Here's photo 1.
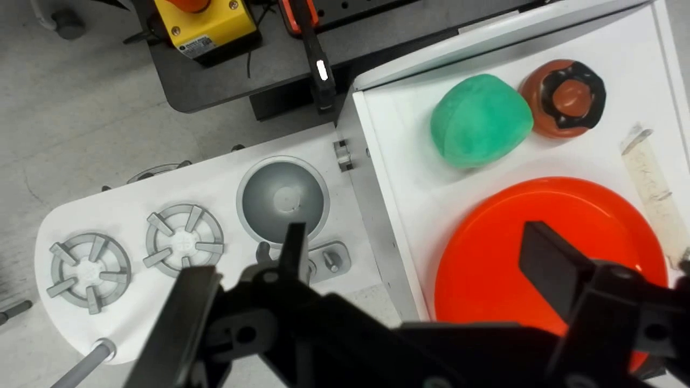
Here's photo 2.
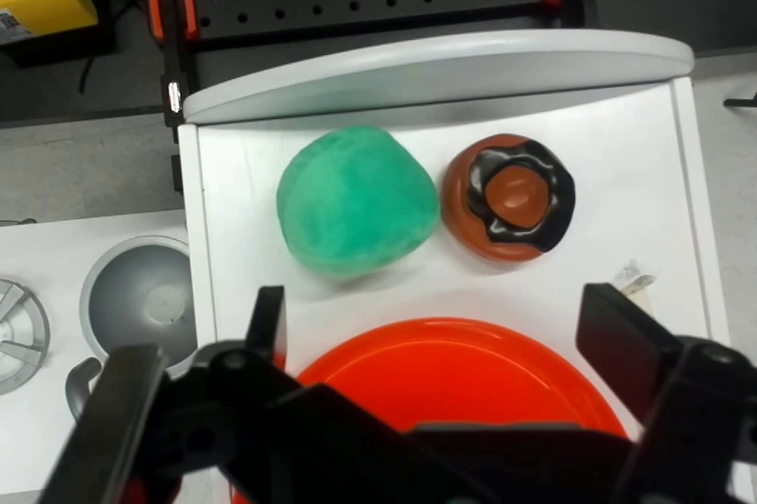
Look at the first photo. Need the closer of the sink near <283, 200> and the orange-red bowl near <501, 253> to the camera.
The orange-red bowl sits closer.
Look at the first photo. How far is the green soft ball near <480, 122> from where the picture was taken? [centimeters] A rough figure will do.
26 cm.
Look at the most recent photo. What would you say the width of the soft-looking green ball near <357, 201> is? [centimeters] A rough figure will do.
6 cm, roughly.
